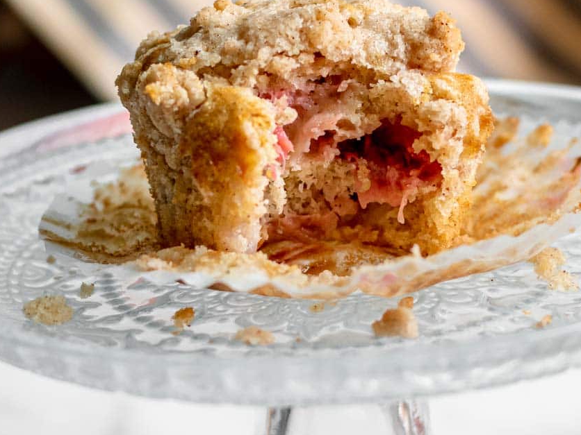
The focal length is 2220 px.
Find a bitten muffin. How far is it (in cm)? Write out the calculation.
Position in the image: (308, 123)
Endpoints: (132, 119), (488, 131)
Size in pixels = √((488 − 132)² + (131 − 119)²) = 356 px
Real size ≈ 7.3 cm
Depth = focal length × real size ÷ size in pixels = 2220 × 7.3 ÷ 356 = 45.5 cm
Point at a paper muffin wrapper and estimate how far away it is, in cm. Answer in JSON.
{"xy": [324, 270], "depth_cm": 44.7}
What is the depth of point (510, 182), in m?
0.48
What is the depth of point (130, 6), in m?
0.68
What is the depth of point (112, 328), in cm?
42.9
